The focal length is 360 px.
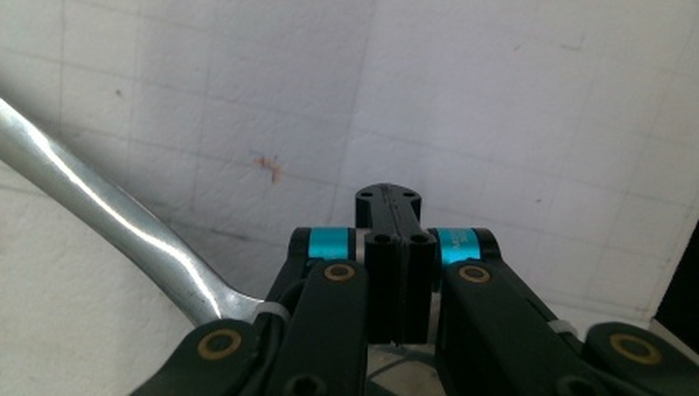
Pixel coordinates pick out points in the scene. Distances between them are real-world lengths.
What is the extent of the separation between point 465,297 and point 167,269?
0.278 ft

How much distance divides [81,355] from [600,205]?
0.201 m

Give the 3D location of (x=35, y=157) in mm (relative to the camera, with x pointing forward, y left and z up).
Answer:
(101, 89, 11)

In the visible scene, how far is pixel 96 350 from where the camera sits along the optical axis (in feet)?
0.455

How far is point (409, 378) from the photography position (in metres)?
0.125

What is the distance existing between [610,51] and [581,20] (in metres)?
0.014

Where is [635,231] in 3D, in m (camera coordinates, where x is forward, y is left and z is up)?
(0.123, -0.099, -0.012)

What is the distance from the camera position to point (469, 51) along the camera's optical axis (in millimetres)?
111

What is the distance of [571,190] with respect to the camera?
12.0 cm

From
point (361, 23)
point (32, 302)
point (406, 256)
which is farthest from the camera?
point (32, 302)

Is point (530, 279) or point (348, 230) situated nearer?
point (348, 230)

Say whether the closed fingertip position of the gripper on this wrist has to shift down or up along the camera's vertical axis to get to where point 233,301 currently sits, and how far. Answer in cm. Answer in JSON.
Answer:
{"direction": "down", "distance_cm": 2.3}

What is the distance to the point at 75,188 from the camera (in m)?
0.102

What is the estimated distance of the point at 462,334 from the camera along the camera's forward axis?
6.2 centimetres

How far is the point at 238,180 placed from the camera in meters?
0.122

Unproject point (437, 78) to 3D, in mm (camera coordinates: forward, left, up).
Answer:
(113, -28, 38)

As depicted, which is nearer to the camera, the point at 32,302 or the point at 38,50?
the point at 38,50

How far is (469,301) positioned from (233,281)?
0.310 ft

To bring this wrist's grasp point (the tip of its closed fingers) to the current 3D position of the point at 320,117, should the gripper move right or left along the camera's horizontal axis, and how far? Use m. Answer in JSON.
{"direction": "left", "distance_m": 0.019}

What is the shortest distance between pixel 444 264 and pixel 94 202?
98 millimetres

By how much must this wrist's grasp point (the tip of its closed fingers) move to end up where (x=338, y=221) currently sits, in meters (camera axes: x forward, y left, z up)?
(0.011, 0.013, -0.001)

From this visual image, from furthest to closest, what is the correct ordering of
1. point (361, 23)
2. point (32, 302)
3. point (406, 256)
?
point (32, 302) > point (361, 23) > point (406, 256)

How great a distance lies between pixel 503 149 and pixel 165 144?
0.369 feet

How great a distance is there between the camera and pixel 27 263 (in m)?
0.131

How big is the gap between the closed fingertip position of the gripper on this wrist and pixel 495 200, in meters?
0.041

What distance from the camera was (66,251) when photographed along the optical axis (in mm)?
130

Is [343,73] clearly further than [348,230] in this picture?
Yes
